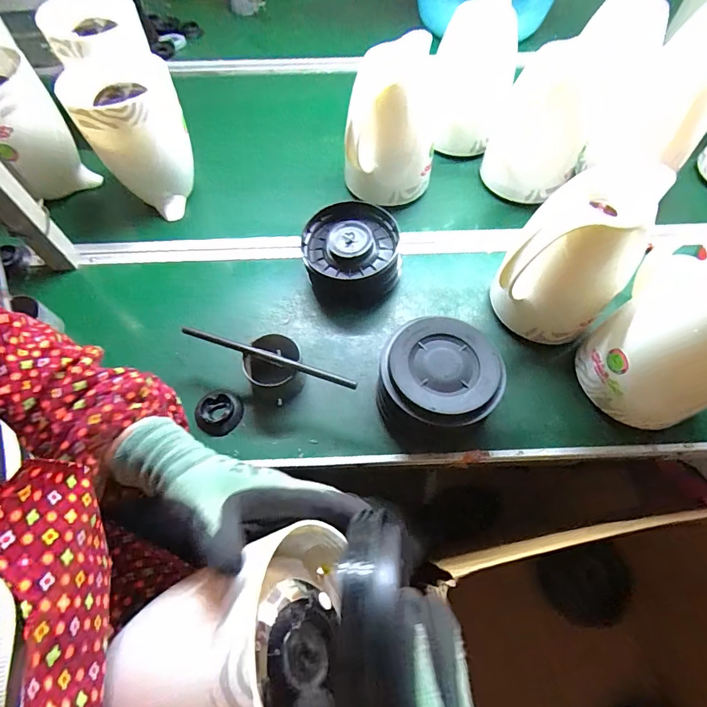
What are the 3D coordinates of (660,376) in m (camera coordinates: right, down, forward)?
(0.331, 0.024, 0.440)

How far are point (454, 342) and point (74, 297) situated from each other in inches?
20.45

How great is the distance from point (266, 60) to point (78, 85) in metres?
0.278

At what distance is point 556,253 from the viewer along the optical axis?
0.443 meters

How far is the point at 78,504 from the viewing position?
247 millimetres

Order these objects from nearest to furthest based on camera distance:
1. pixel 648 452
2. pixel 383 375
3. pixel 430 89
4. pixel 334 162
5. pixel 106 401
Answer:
pixel 106 401 < pixel 383 375 < pixel 648 452 < pixel 430 89 < pixel 334 162

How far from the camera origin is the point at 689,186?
0.763 m

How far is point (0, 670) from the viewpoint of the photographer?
0.606 feet

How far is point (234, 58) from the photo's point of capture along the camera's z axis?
2.146 feet

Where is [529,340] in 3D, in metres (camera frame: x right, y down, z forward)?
(0.244, -0.018, 0.564)

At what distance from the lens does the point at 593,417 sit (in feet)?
1.790

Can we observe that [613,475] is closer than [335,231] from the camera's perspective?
No

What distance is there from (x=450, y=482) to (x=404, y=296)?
0.473 meters

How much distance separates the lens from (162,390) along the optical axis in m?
0.345

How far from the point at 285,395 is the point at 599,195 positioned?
42.9 centimetres

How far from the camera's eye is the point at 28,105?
55.0 cm

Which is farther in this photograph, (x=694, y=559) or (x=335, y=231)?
(x=694, y=559)

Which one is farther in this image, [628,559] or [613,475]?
[613,475]

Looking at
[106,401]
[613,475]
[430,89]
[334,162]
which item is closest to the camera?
[106,401]

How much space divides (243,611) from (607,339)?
0.475 m

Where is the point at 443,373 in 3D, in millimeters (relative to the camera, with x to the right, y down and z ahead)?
(101, 23, 461)

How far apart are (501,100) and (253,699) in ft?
2.437

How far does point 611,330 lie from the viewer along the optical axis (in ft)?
1.594
